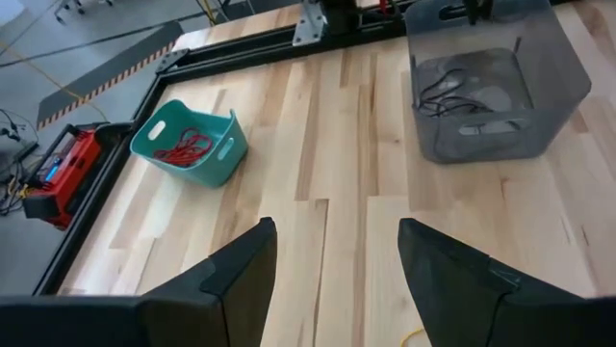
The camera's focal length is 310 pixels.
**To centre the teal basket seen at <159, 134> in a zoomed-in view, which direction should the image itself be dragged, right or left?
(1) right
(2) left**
1

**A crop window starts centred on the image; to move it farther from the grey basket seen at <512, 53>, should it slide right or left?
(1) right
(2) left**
2

